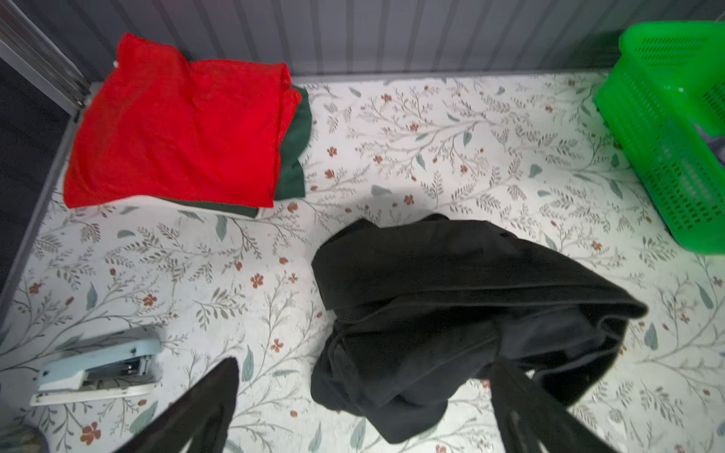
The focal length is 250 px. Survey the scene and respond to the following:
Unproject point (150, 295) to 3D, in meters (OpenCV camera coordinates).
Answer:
(-0.262, 0.079, 0.313)

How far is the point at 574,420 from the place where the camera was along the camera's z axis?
0.07 metres

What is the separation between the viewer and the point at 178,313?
30.7cm

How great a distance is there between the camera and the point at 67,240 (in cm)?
33.3

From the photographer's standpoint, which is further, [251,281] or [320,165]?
[320,165]

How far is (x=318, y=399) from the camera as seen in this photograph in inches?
10.47

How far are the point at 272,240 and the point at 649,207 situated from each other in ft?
1.90

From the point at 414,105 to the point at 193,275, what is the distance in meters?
0.42

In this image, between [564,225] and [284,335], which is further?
[564,225]

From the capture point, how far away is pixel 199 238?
343 millimetres

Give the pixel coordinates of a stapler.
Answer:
(99,365)

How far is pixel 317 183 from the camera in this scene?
0.38 m

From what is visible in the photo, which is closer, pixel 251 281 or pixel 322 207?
pixel 251 281

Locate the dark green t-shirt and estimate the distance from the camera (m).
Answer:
(293, 157), 0.373 m

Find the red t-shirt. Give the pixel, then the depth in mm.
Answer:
(176,129), 336 mm

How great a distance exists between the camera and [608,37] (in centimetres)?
48.9

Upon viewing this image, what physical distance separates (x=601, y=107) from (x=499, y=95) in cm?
17.9

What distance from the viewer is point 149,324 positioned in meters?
0.30

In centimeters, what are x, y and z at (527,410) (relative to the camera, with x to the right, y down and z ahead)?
(4.7, 4.9, 7.3)

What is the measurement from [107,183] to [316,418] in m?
0.36
